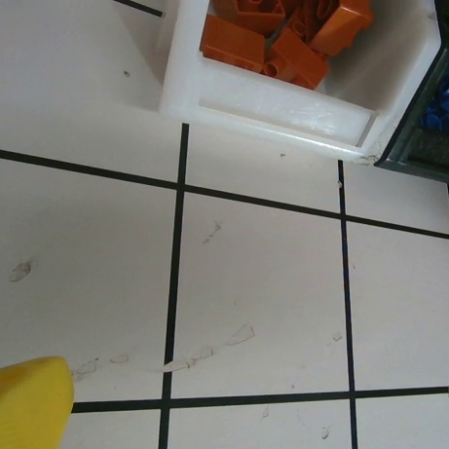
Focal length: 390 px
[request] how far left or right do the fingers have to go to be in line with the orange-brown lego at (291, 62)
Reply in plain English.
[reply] Probably 0.017 m right.
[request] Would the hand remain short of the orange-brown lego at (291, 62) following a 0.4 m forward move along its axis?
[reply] no
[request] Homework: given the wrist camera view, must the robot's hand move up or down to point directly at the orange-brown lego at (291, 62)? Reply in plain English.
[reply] Up, as the camera sees it.
